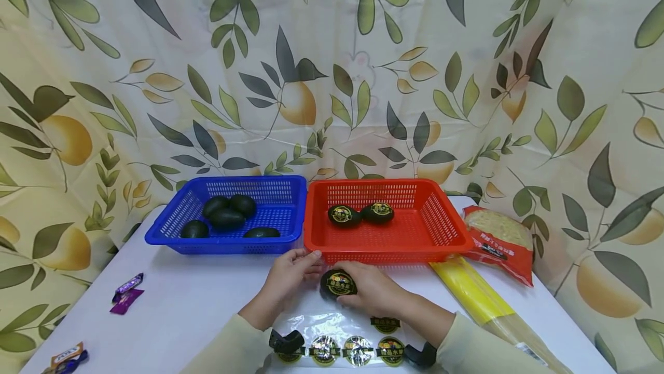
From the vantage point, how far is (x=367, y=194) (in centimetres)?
72.9

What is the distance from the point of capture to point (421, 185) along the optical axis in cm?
68.4

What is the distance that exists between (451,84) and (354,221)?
0.431m

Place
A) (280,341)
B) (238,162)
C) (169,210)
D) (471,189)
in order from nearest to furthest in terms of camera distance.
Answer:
(280,341) → (169,210) → (238,162) → (471,189)

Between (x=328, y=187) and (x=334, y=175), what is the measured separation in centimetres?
5.6

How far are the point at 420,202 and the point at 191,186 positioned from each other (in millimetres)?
662

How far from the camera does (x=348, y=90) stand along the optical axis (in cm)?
57.6

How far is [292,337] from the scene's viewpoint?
394 millimetres

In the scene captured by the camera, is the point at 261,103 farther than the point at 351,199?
No

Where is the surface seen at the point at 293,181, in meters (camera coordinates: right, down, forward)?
(-0.081, -0.018, 0.732)

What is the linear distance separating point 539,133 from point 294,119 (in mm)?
532

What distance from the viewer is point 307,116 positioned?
0.609 metres

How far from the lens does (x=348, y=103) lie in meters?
0.596

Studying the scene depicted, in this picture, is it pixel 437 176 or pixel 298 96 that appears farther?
pixel 437 176

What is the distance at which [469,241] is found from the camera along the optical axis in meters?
0.505

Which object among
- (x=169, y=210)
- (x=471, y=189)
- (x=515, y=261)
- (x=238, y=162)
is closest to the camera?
(x=515, y=261)

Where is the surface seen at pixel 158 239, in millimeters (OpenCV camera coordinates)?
(-376, 134, 573)

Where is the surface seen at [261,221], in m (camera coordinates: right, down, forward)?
(-0.174, 0.110, 0.719)

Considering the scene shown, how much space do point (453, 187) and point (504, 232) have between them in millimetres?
225

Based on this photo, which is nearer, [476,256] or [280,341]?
[280,341]

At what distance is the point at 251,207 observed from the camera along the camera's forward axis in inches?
27.84

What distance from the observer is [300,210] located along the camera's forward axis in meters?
0.608

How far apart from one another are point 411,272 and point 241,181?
0.547 m
